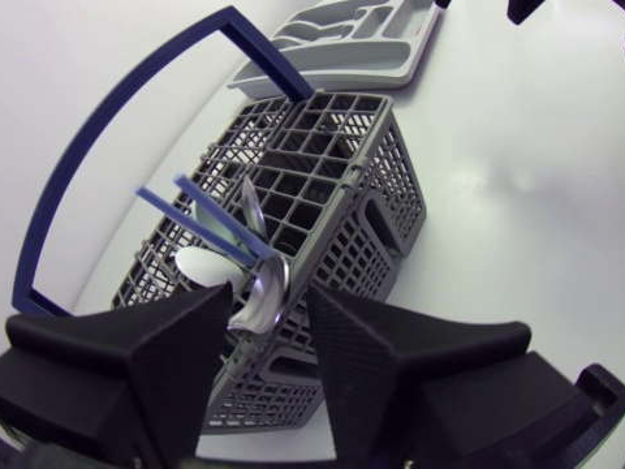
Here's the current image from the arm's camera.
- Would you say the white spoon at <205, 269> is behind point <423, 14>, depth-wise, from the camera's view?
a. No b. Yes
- a. No
